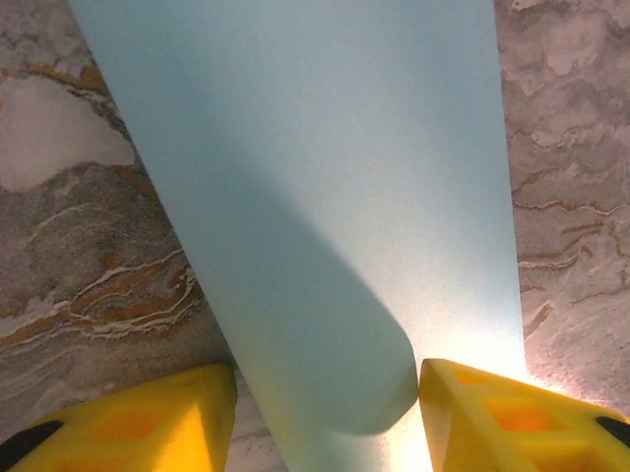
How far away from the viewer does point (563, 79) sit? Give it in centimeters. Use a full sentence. The range from the camera to point (563, 79) is 11.2 cm.
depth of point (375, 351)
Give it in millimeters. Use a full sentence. Seen from the camera, point (375, 351) lies at a depth of 103 mm.
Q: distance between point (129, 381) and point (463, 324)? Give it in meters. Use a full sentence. A straight line from point (129, 381) to point (463, 324) would be 0.093 m long.
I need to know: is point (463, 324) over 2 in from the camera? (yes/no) yes
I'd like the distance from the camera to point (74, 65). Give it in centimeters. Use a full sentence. Relative to the camera, point (74, 65) sits at a depth of 6.5 cm.
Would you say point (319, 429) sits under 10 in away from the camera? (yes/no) yes
